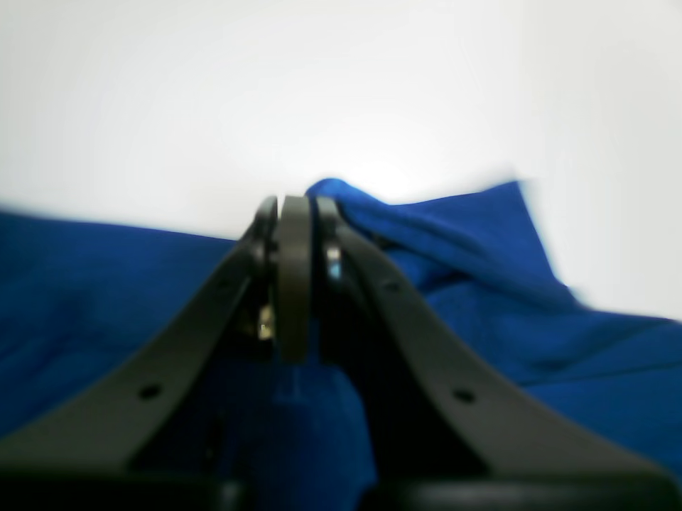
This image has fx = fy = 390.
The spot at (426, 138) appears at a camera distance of 25.4 cm.
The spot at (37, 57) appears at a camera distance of 26.0 cm.
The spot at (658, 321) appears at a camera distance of 22.0 cm.
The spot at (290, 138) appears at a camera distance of 25.3 cm.
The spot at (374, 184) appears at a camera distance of 24.9 cm.
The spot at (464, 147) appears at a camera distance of 25.3 cm.
